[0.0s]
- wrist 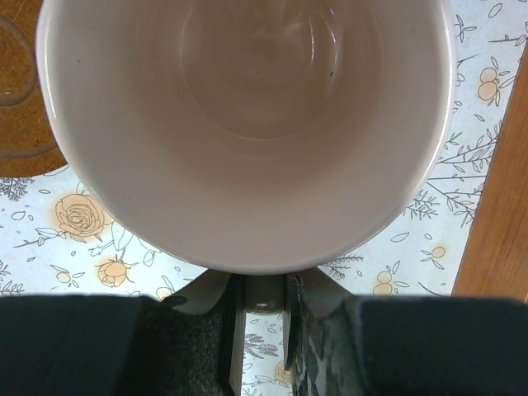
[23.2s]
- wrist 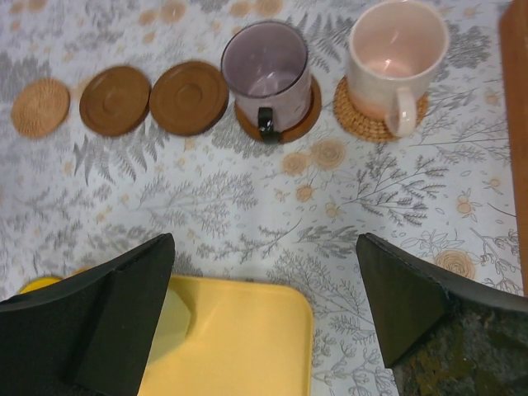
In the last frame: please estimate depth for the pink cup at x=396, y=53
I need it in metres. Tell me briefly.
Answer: Estimated at 0.35 metres.
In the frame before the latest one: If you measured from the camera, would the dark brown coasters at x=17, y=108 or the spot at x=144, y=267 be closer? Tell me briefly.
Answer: The dark brown coasters at x=17, y=108 is closer.
